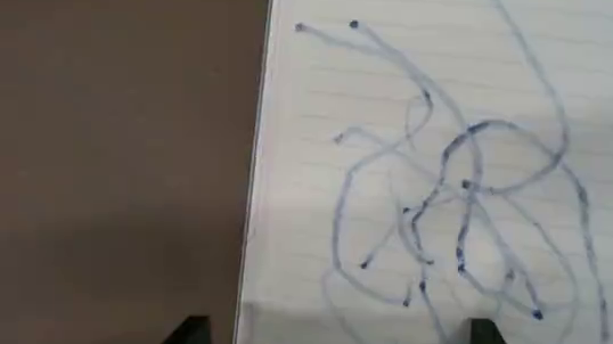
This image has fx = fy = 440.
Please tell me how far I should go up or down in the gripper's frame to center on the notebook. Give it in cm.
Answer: Target offset 7.6 centimeters up.
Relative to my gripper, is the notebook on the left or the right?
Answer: Right, I think.
